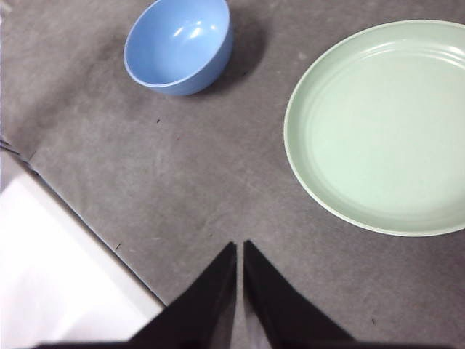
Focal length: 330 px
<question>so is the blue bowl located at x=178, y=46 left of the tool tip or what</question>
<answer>Yes.</answer>
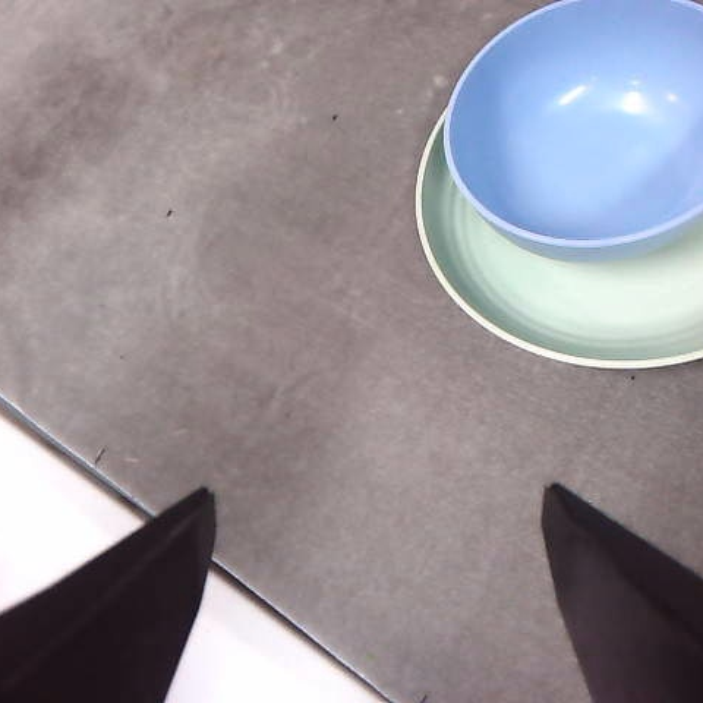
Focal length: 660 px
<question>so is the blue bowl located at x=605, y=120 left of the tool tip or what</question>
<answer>No.</answer>
